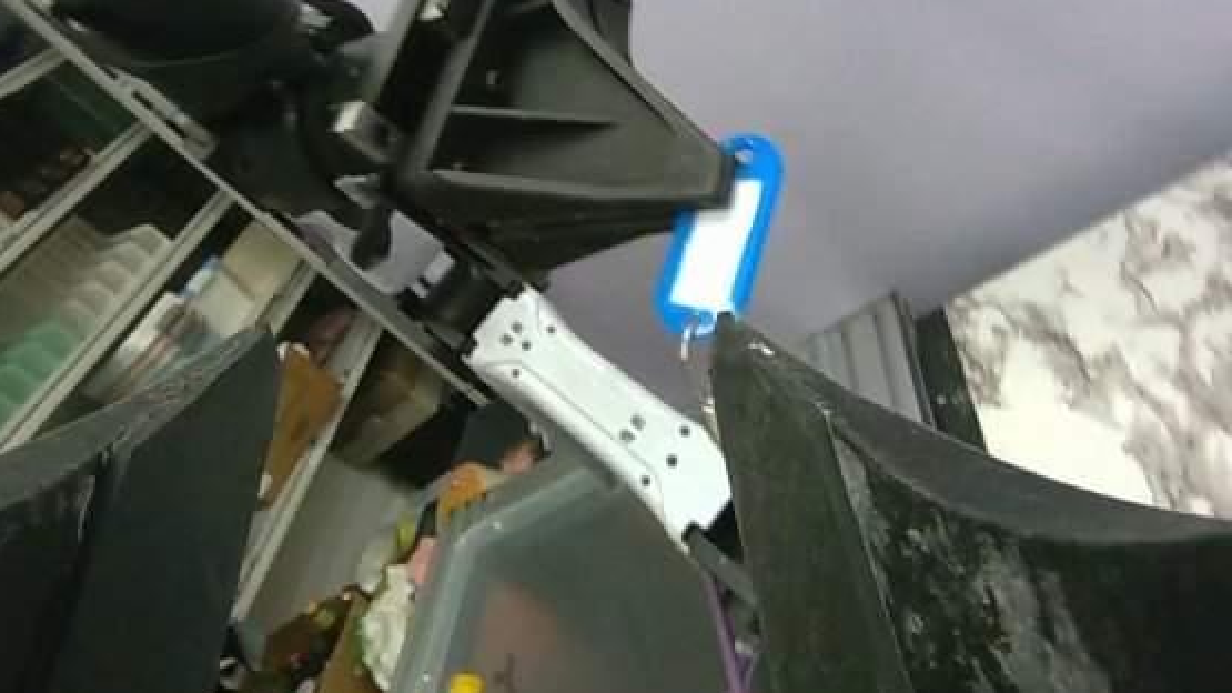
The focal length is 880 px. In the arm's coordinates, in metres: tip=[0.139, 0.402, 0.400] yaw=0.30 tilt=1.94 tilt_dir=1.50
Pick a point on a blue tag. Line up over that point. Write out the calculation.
Blue tag: pixel (711, 265)
Where the gripper would land: below the image
Error right in the image ≈ 0.033 m
Error up in the image ≈ 0.037 m
Image right, in the arm's axes = (cos(yaw), sin(yaw)) = (cos(0.30), sin(0.30)) = (0.955, 0.296)
Image up, in the arm's axes = (-sin(yaw), cos(yaw)) = (-0.296, 0.955)
Move = error right × image right + error up × image up = 0.033 × (0.955, 0.296) + 0.037 × (-0.296, 0.955) = (0.021, 0.045) m
Goal = tip + move = (0.139, 0.402) + (0.021, 0.045) = (0.160, 0.447) m
Distance to move = √(0.021² + 0.045²) = 0.050 m
Lined up before moving (within 0.02 m)? 0.050 ≥ 0.02, so no
